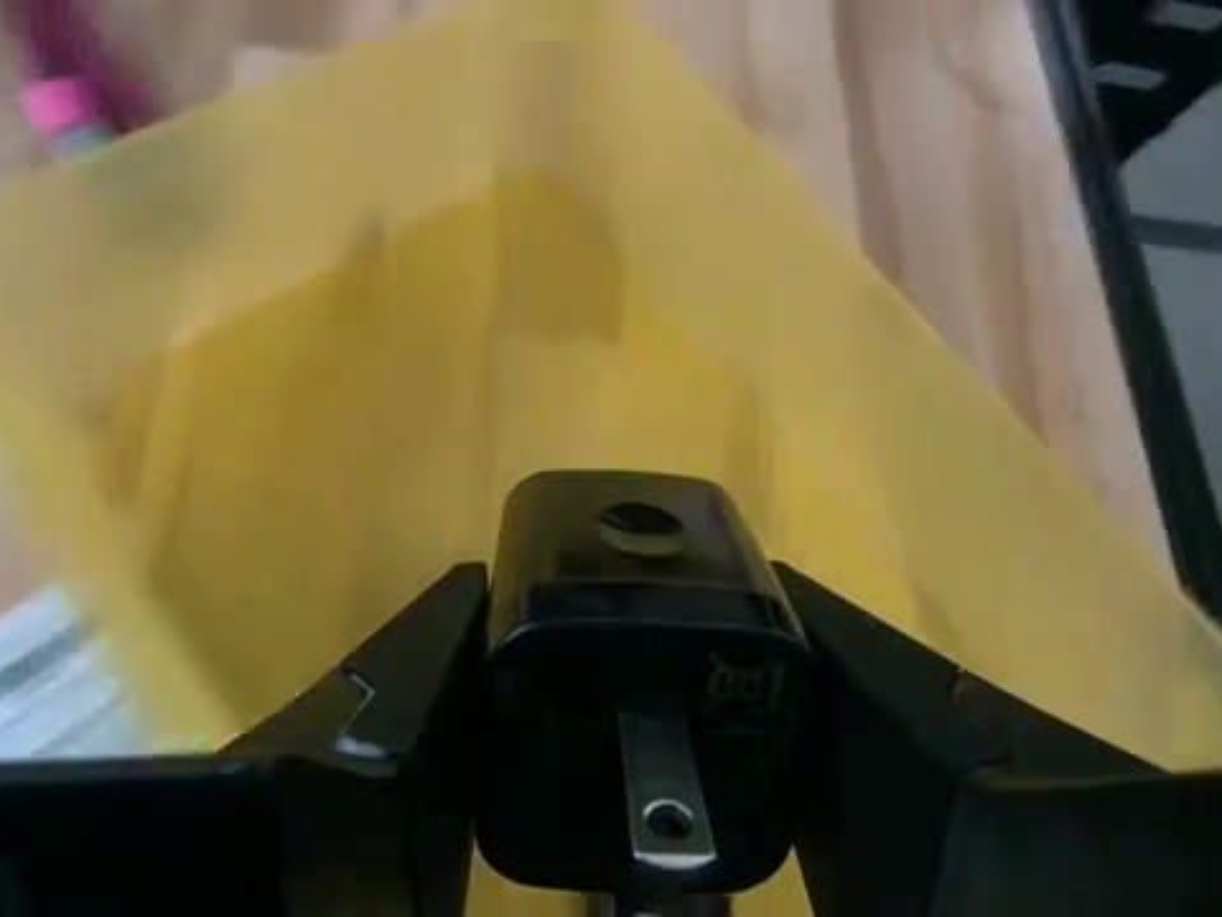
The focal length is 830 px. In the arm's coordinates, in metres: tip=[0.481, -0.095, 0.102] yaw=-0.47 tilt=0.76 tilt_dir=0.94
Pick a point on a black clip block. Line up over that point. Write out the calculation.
Black clip block: at (637, 635)
Where the gripper would land: (641, 609)
Gap right in the picture ≈ -0.008 m
Gap up in the picture ≈ -0.010 m
Picture right, in the arm's axes = (cos(yaw), sin(yaw)) = (cos(-0.47), sin(-0.47)) = (0.892, -0.453)
Picture up, in the arm's axes = (-sin(yaw), cos(yaw)) = (0.453, 0.892)
Move = gap right × picture right + gap up × picture up = -0.008 × (0.892, -0.453) + (-0.010) × (0.453, 0.892) = (-0.012, -0.005) m
New position = tip + move = (0.481, -0.095) + (-0.012, -0.005) = (0.469, -0.100) m
Distance to move = √((-0.012)² + (-0.005)²) = 0.013 m
Already lined up (within 0.02 m)? 0.013 < 0.02, so yes
